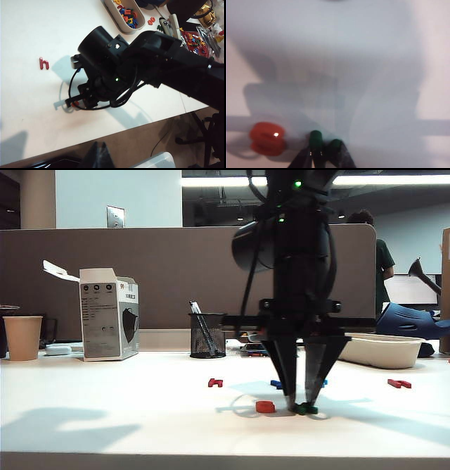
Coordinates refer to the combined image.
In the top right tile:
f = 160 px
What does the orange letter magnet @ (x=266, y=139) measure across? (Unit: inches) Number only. 0.8
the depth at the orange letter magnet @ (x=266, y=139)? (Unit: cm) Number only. 9.3
